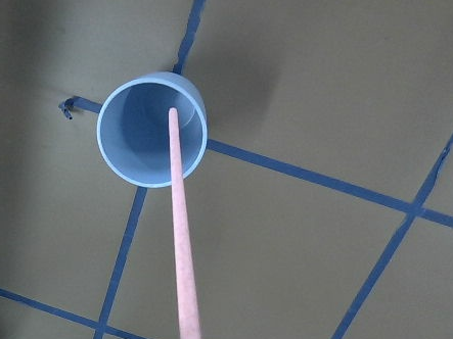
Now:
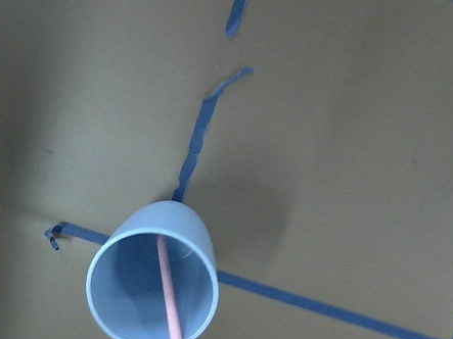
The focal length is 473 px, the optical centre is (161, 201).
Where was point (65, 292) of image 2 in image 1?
[78, 161]
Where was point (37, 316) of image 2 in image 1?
[53, 183]
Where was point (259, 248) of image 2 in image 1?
[247, 119]
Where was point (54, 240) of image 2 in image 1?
[67, 111]
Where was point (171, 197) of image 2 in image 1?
[171, 70]
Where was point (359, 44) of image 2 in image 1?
out of view
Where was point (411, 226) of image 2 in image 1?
[381, 97]
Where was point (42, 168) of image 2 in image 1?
[56, 45]
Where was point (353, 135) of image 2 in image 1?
[334, 12]
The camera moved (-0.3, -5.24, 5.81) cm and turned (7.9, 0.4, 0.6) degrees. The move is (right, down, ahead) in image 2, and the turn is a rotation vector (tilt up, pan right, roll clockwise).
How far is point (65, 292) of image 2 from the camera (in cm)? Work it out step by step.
Match in image 1: (78, 161)
Lens distortion: small
Without the rotation = (78, 161) rotated by (-7.9, -0.4, -0.6) degrees = (75, 227)
Disparity in y = 227 - 292 = -65 px
Pixels from centre = 227 - 201 = 26 px
Depth = (focal length * move down - pixels from centre * move ahead) / disparity = (473 * (-5.24) - 26 * 5.81) / (-65) = (-2478.52 - 151.06) / (-65) = -2629.58 / (-65) = 40.5 cm
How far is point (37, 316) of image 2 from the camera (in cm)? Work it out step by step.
Match in image 1: (53, 183)
Lens distortion: small
Without the rotation = (53, 183) rotated by (-7.9, -0.4, -0.6) degrees = (49, 250)
Disparity in y = 250 - 316 = -66 px
Pixels from centre = 250 - 201 = 49 px
Depth = (focal length * move down - pixels from centre * move ahead) / disparity = (473 * (-5.24) - 49 * 5.81) / (-66) = (-2478.52 - 284.69) / (-66) = -2763.21 / (-66) = 41.9 cm
